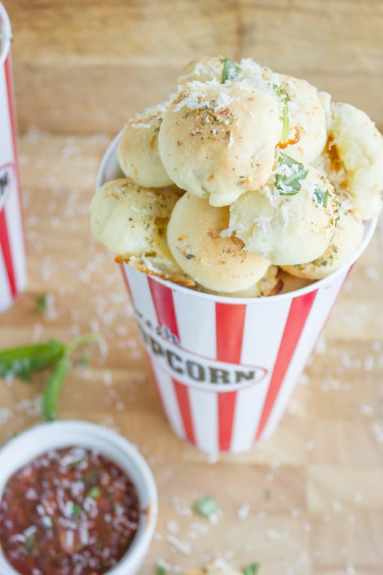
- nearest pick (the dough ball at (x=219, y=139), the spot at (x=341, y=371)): the dough ball at (x=219, y=139)
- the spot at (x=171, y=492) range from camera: 523 millimetres
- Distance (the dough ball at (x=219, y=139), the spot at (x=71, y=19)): 296 millimetres
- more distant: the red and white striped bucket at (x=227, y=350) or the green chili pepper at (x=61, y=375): the green chili pepper
